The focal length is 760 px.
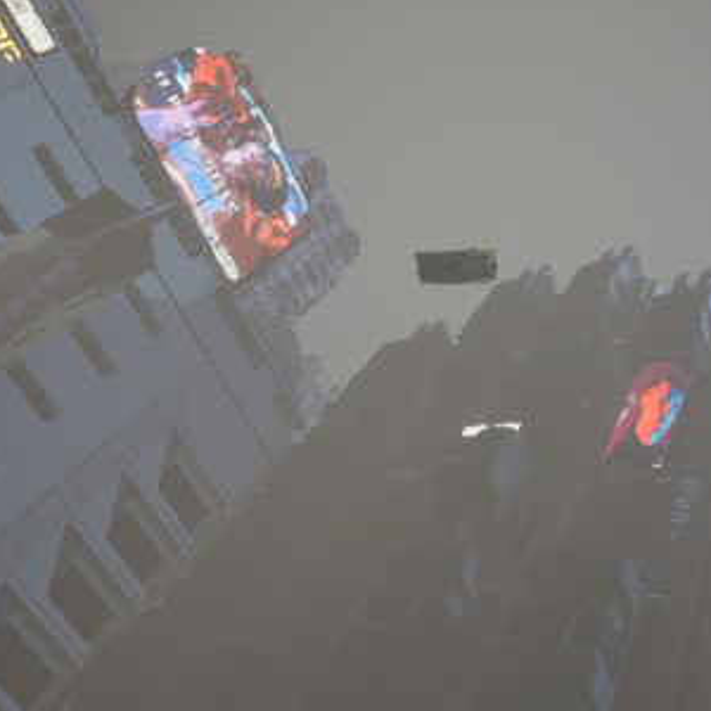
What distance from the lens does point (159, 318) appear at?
67184mm

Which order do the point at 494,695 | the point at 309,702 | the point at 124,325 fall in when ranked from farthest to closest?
the point at 124,325, the point at 309,702, the point at 494,695

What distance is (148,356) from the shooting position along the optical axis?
65694 millimetres

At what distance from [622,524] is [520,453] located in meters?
11.2

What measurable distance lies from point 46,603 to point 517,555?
1391 inches

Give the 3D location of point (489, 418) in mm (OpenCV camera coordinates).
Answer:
(12912, 6243, 71577)

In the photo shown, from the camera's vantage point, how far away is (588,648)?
1719 inches

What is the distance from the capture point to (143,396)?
64.8 meters

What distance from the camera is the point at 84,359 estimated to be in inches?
2413

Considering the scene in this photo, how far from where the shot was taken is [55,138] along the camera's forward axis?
62369 mm

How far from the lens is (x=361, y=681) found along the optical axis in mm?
48591

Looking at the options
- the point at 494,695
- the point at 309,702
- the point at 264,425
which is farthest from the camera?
the point at 264,425

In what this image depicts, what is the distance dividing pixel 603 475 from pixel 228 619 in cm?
3525

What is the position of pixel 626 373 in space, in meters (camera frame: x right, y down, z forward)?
(27.15, 2.00, 73.95)

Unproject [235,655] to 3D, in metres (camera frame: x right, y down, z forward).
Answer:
(-9.01, 23.04, 57.50)

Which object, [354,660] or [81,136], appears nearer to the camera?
[354,660]

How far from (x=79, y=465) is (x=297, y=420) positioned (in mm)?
24229

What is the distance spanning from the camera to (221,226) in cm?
7385

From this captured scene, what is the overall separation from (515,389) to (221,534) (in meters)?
32.3

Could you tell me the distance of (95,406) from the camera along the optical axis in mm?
61445

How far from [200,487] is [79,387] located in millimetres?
14370

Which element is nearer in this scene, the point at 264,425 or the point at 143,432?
the point at 143,432

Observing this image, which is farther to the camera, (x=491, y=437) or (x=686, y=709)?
(x=491, y=437)
